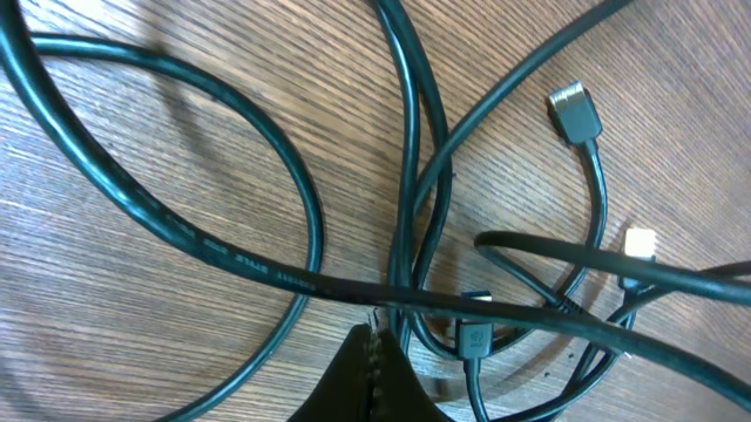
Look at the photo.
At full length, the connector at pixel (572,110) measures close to one inch.
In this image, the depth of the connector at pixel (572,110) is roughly six inches.
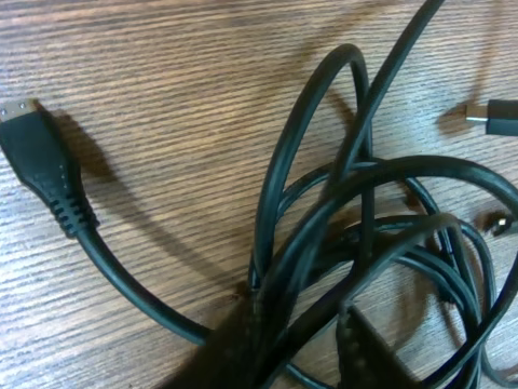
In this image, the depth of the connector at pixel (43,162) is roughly four inches.
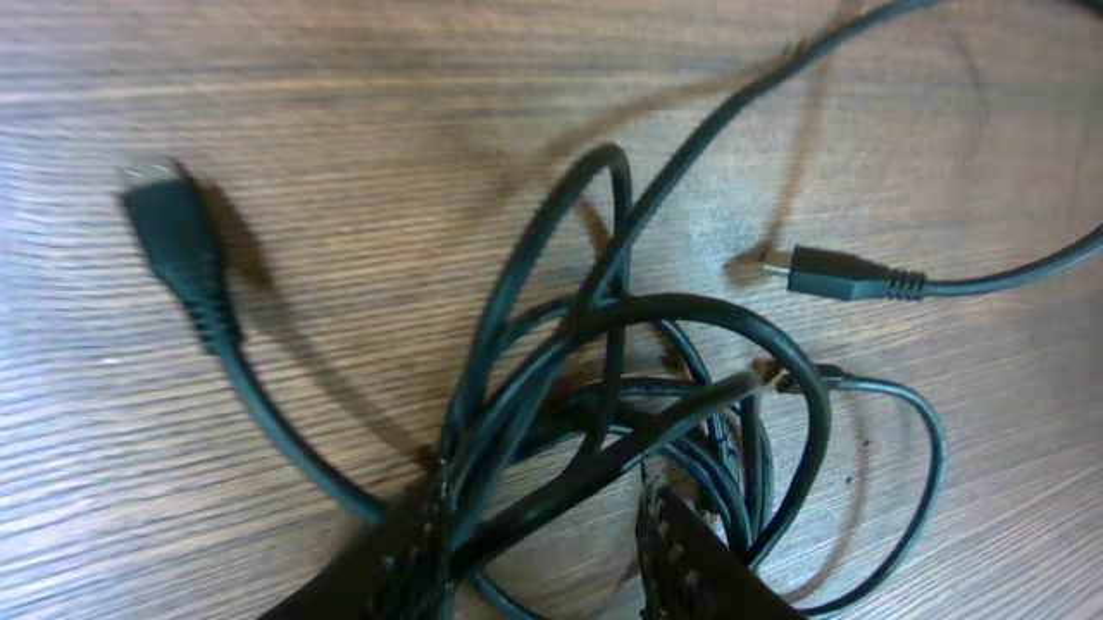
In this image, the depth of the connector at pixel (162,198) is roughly five inches.
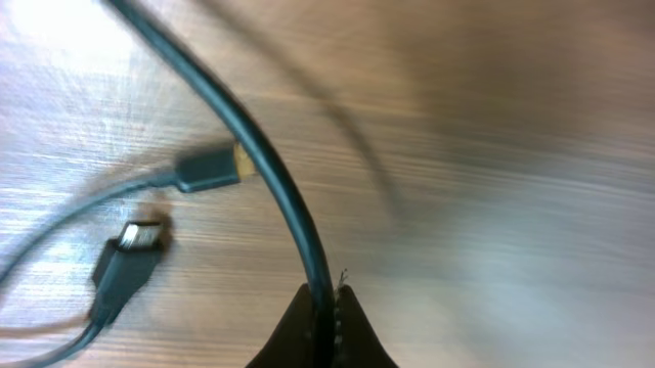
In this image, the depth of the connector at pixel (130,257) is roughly six inches.
